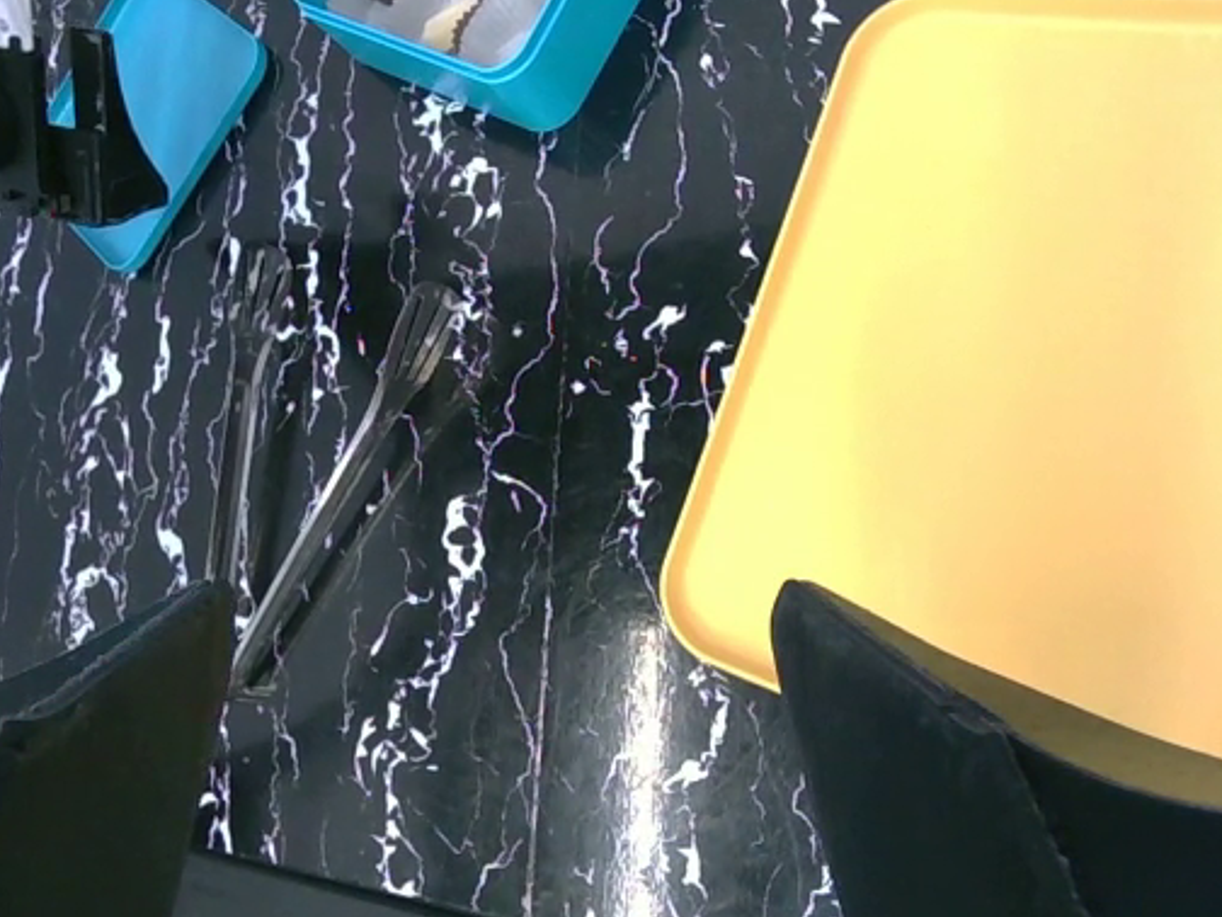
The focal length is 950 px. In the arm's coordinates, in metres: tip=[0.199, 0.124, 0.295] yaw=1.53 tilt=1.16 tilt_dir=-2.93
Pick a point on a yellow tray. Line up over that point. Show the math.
Yellow tray: at (1000, 416)
Where the gripper would land: (852, 655)
Gap right in the image ≈ 0.064 m
Gap up in the image ≈ 0.092 m
Image right, in the arm's axes = (cos(yaw), sin(yaw)) = (cos(1.53), sin(1.53)) = (0.041, 0.999)
Image up, in the arm's axes = (-sin(yaw), cos(yaw)) = (-0.999, 0.041)
Move = gap right × image right + gap up × image up = 0.064 × (0.041, 0.999) + 0.092 × (-0.999, 0.041) = (-0.089, 0.068) m
Target = tip + move = (0.199, 0.124) + (-0.089, 0.068) = (0.110, 0.192) m
Length of the move = √((-0.089)² + 0.068²) = 0.112 m
Lined up already (within 0.02 m)? 0.112 ≥ 0.02, so no
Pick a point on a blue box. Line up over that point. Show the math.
Blue box: at (537, 93)
Where the gripper would land: (852, 655)
Gap right in the image ≈ -0.121 m
Gap up in the image ≈ 0.279 m
Image right, in the arm's axes = (cos(yaw), sin(yaw)) = (cos(1.53), sin(1.53)) = (0.041, 0.999)
Image up, in the arm's axes = (-sin(yaw), cos(yaw)) = (-0.999, 0.041)
Move = gap right × image right + gap up × image up = -0.121 × (0.041, 0.999) + 0.279 × (-0.999, 0.041) = (-0.284, -0.109) m
Target = tip + move = (0.199, 0.124) + (-0.284, -0.109) = (-0.085, 0.015) m
Length of the move = √((-0.284)² + (-0.109)²) = 0.304 m
Lined up already (within 0.02 m)? 0.304 ≥ 0.02, so no
